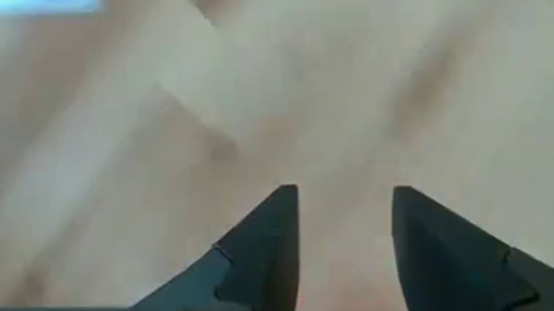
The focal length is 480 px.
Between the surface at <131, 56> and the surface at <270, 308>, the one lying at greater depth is the surface at <131, 56>.
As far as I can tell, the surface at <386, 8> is 22.2 centimeters from the camera.
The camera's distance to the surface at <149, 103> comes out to 22.5 centimeters.
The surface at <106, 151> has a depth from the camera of 22.7 centimeters.
